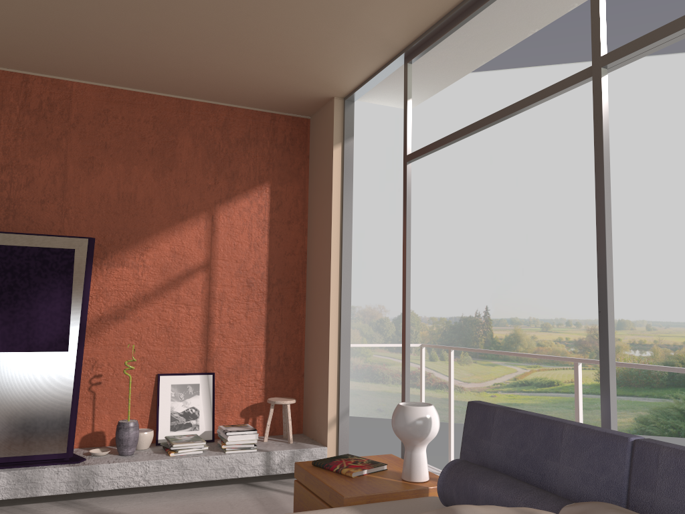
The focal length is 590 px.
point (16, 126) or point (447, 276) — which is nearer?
point (16, 126)

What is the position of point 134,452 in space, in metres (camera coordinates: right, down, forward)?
(-1.56, 1.46, 4.44)

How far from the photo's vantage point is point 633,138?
20.2 metres

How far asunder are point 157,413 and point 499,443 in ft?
10.6

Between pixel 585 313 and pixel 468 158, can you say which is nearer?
pixel 585 313

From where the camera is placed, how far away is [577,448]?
1962 millimetres

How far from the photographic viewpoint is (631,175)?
20064 mm

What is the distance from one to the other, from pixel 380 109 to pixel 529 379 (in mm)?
11285

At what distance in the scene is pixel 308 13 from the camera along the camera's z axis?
364 cm

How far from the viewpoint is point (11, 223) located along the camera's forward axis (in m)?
4.49

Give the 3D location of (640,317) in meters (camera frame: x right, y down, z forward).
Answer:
(9.81, 1.99, 19.54)

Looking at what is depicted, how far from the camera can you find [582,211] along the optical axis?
66.8 feet

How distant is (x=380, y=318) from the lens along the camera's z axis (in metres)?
21.9

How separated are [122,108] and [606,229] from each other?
395 cm

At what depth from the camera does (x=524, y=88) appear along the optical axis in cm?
2134

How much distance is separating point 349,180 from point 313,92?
2.58ft

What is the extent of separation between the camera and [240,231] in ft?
17.0

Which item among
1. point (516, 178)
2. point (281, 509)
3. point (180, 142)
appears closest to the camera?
point (281, 509)

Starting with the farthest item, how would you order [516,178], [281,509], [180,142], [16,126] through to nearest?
[516,178] → [180,142] → [16,126] → [281,509]

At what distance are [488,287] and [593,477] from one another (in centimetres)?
1959

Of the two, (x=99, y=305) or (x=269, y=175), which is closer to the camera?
(x=99, y=305)

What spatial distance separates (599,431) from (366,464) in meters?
1.31

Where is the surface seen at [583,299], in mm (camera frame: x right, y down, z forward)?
(8161, 1438, 20076)
